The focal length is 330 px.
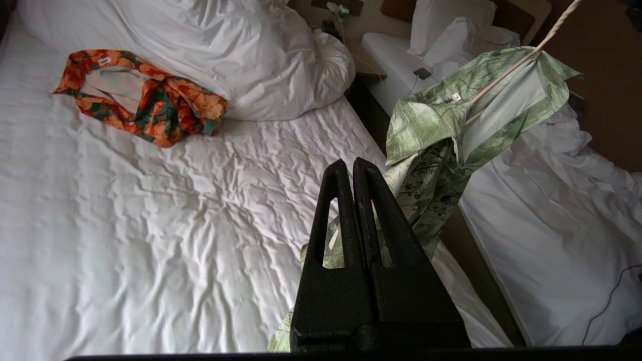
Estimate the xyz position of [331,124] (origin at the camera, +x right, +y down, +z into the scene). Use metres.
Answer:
(0.045, -0.235, 1.245)

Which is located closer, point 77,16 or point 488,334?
point 488,334

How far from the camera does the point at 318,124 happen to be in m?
1.22

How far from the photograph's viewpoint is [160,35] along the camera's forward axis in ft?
3.12

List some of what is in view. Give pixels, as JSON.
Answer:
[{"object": "shirt", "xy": [441, 146]}]

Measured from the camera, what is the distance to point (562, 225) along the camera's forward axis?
4.106 ft

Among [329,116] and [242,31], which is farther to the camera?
[329,116]

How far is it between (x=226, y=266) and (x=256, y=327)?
15.1 centimetres

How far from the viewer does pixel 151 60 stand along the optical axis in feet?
3.20

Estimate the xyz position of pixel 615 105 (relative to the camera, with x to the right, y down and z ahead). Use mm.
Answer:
(1858, -505, 2002)

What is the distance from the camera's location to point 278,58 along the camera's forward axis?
3.470ft

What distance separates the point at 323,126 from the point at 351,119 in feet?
0.53

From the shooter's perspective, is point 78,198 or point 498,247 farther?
point 498,247

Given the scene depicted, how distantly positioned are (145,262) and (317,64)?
891 mm

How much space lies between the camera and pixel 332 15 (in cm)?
202.1

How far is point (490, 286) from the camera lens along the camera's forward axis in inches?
55.14

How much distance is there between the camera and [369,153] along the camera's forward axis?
118.7 cm

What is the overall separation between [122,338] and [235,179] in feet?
1.53
